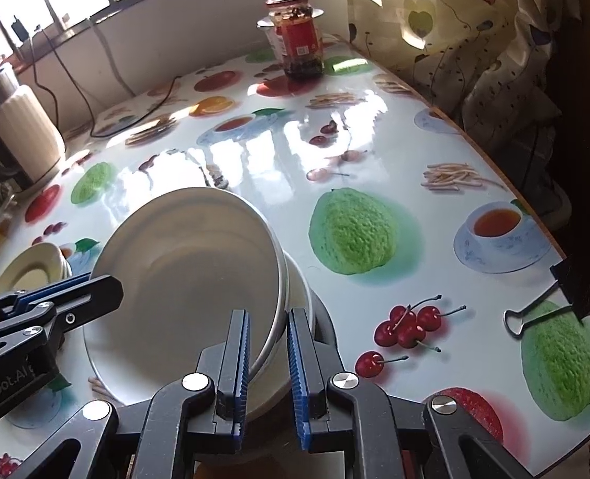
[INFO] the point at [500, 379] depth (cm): 16.2
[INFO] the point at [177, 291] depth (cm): 16.2
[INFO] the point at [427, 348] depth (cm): 18.9
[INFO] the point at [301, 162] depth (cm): 32.5
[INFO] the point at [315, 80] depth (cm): 44.8
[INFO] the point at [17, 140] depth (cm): 37.3
